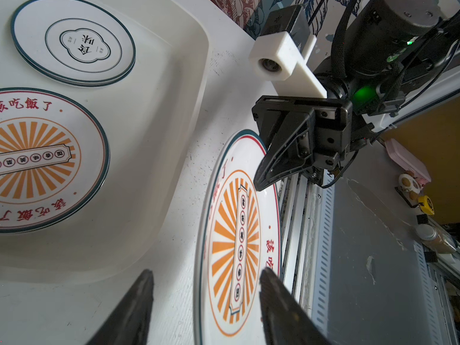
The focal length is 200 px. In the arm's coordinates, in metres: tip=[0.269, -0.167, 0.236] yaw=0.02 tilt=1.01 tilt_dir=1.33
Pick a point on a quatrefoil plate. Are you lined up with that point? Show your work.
Quatrefoil plate: pixel (74, 40)
Spot straight below the gripper: (204, 278)
Error right in the image ~ -0.166 m
Error up in the image ~ 0.340 m
Image right, in the arm's axes = (cos(yaw), sin(yaw)) = (cos(0.02), sin(0.02)) = (1.000, 0.020)
Image up, in the arm's axes = (-sin(yaw), cos(yaw)) = (-0.020, 1.000)
Move = error right * image right + error up * image up = -0.166 * (1.000, 0.020) + 0.340 * (-0.020, 1.000) = (-0.173, 0.337) m
New position = tip + move = (0.269, -0.167) + (-0.173, 0.337) = (0.096, 0.170) m
Distance to move = sqrt((-0.173)**2 + 0.337**2) = 0.379 m
Lined up (within 0.02 m)? 0.379 >= 0.02, so no
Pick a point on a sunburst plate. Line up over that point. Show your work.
Sunburst plate: pixel (14, 160)
Spot straight below the gripper: (204, 278)
Error right in the image ~ -0.172 m
Error up in the image ~ 0.119 m
Image right, in the arm's axes = (cos(yaw), sin(yaw)) = (cos(0.02), sin(0.02)) = (1.000, 0.020)
Image up, in the arm's axes = (-sin(yaw), cos(yaw)) = (-0.020, 1.000)
Move = error right * image right + error up * image up = -0.172 * (1.000, 0.020) + 0.119 * (-0.020, 1.000) = (-0.174, 0.116) m
New position = tip + move = (0.269, -0.167) + (-0.174, 0.116) = (0.095, -0.051) m
Distance to move = sqrt((-0.174)**2 + 0.116**2) = 0.209 m
Lined up before moving (within 0.02 m)? 0.209 >= 0.02, so no
